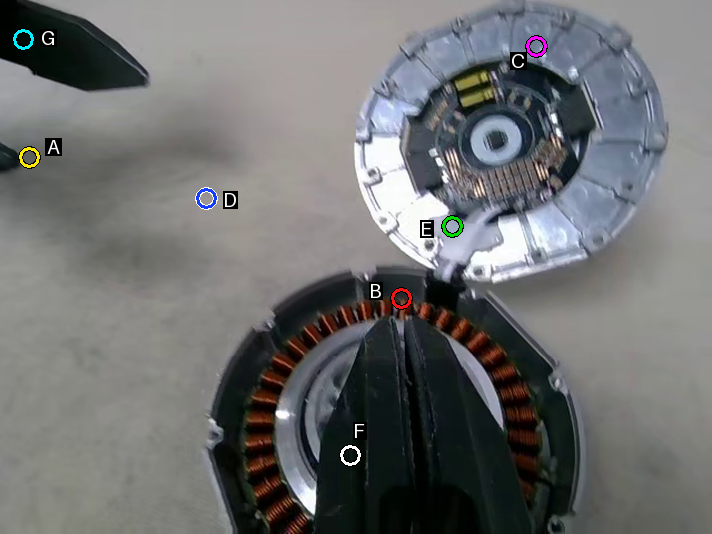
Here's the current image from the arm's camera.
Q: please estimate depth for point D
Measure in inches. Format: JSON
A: {"answer_in": 7.6}
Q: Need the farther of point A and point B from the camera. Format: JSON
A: {"answer": "point A"}
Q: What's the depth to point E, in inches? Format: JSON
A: {"answer_in": 4.8}
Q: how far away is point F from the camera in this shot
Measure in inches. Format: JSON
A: {"answer_in": 2.5}
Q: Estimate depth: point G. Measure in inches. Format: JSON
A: {"answer_in": 6.1}
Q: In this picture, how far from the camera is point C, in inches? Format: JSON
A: {"answer_in": 4.9}
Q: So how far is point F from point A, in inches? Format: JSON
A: {"answer_in": 9.7}
